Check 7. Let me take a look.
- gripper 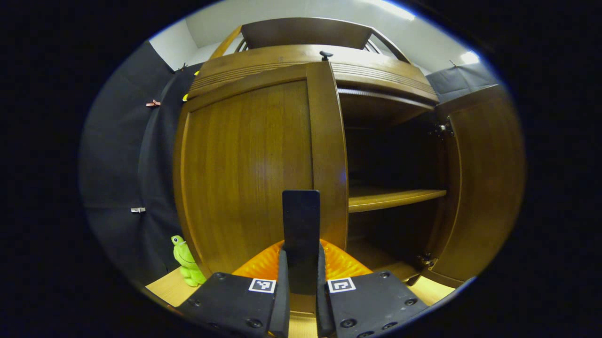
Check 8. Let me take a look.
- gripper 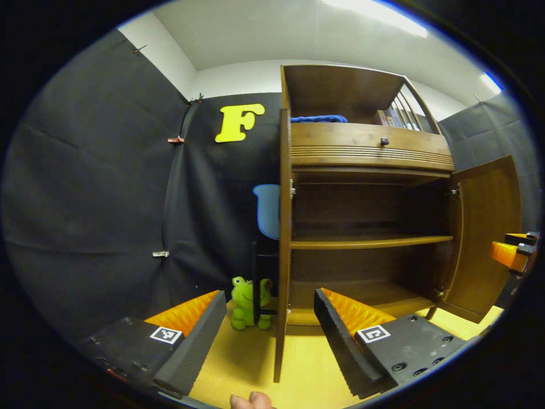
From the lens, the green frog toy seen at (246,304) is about 0.547 meters away.
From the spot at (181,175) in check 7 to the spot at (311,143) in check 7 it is 0.224 meters.
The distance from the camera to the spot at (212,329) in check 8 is 0.092 meters.
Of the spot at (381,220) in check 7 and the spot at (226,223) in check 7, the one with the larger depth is the spot at (381,220) in check 7.
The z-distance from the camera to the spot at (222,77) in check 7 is 0.216 meters.
